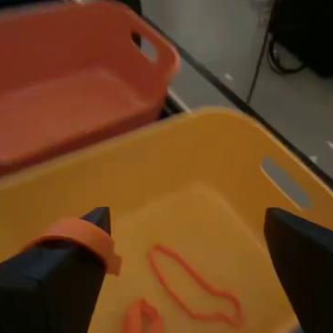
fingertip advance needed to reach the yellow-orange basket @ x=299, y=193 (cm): 9
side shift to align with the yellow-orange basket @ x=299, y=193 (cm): 8 to the right
